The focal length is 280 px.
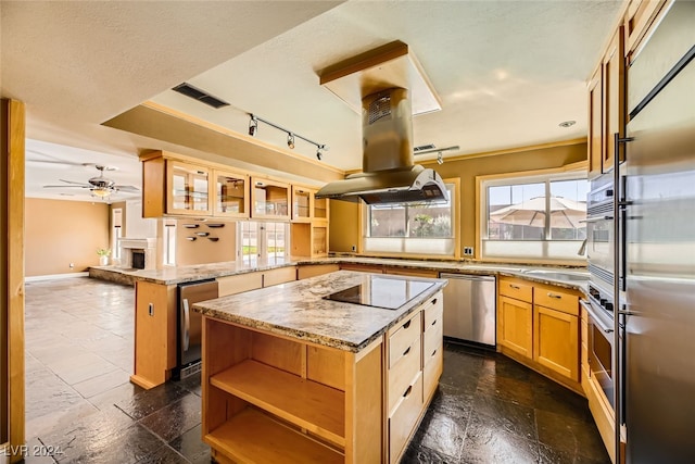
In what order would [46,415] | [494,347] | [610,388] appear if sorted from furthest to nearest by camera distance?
[494,347], [46,415], [610,388]

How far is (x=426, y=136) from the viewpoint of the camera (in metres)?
3.18

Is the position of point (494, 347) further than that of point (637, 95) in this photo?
Yes

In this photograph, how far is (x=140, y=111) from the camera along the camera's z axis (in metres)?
2.33

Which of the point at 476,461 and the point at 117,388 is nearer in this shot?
the point at 476,461

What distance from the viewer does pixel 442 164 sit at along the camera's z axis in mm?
4129

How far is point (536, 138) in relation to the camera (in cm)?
324

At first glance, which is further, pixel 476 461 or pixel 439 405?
pixel 439 405

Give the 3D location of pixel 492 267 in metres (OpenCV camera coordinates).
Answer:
(1.73, 0.43, 3.34)

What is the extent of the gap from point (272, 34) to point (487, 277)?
3.06 meters

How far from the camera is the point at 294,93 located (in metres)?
2.20

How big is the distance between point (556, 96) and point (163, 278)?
3586mm

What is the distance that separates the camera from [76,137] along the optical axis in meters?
2.34

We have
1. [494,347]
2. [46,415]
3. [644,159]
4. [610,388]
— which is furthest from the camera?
[494,347]

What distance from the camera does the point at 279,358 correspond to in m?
1.71

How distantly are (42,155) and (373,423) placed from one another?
215 inches

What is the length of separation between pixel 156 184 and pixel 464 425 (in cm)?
344

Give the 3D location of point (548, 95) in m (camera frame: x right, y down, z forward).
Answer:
(1.59, -1.08, 2.22)

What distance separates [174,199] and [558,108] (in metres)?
3.75

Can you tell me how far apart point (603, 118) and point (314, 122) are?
86.2 inches

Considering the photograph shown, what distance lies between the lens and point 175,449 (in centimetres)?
171

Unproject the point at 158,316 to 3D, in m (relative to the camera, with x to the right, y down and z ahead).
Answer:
(-1.66, 0.74, 2.46)

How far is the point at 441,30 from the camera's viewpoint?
4.92ft
